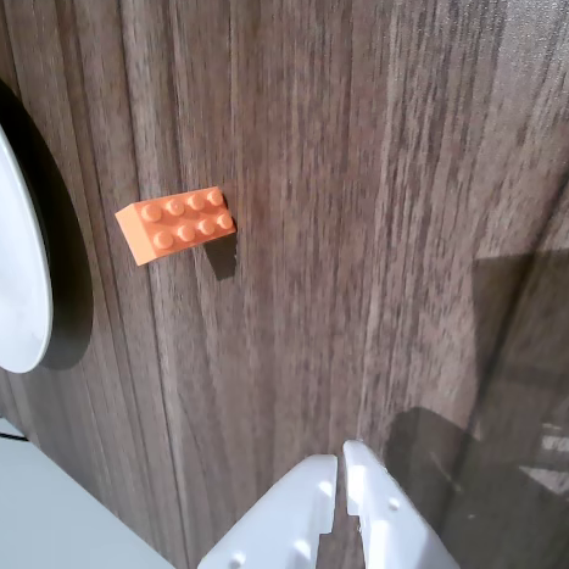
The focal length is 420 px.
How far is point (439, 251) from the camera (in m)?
0.107
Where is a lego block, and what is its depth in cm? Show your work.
Pixel: (160, 227)
Opposite edges: (166, 197), (184, 248)
Size in the image = sqrt((184 - 166)**2 + (248 - 197)**2) = 54 px
True size ~ 1.6 cm
Distance from the camera = focal length * true size / size in the image = 420 * 1.6 / 54 = 12.4 cm
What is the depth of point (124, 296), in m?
0.205
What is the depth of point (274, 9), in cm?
11.2
